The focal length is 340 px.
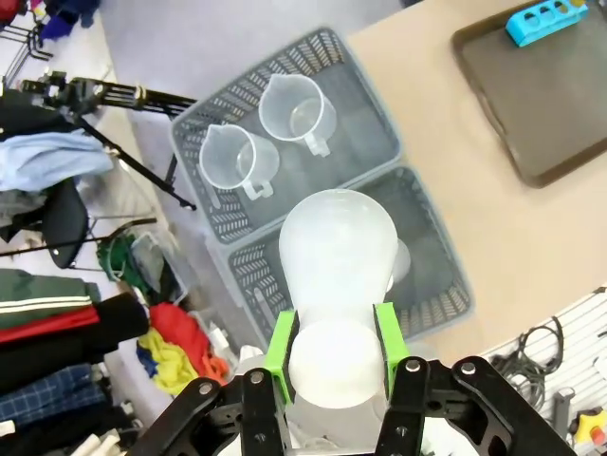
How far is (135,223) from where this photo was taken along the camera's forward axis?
170.0 cm

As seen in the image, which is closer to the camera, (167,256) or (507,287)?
(507,287)

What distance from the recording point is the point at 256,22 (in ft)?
4.902

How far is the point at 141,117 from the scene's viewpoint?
1.747 metres

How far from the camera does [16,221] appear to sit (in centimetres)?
138.7

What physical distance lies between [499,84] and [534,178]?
6.48 inches

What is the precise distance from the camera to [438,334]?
55.2cm

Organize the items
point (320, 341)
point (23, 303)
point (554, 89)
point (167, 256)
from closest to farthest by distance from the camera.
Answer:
point (320, 341)
point (554, 89)
point (23, 303)
point (167, 256)

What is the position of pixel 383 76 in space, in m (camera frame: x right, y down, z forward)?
(0.129, -0.263, 0.528)

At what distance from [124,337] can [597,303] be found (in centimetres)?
166.9

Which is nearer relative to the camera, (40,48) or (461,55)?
(461,55)

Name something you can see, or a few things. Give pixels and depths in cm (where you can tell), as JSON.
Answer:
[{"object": "translucent white conical flask", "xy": [337, 247], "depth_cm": 18.3}, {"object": "grey mesh baskets", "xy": [432, 275]}]

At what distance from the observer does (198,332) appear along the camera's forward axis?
1554 mm

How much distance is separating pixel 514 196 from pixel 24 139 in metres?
1.852

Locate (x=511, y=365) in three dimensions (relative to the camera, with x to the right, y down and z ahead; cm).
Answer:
(44.7, 28.7, 61.9)

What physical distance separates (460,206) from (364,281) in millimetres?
424

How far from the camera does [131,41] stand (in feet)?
5.643

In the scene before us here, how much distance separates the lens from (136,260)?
1.645m
